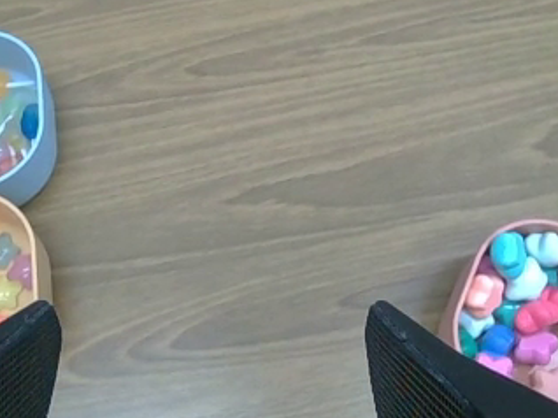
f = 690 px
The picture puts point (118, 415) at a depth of 0.354 metres.
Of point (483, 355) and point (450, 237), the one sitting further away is point (450, 237).
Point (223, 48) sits 0.446 metres from the camera.
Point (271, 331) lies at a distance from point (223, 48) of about 0.187 metres.
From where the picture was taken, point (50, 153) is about 0.388 metres away.
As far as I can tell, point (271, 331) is 0.376 metres from the camera.
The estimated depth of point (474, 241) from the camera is 0.402 metres.
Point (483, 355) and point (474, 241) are 0.079 metres apart.
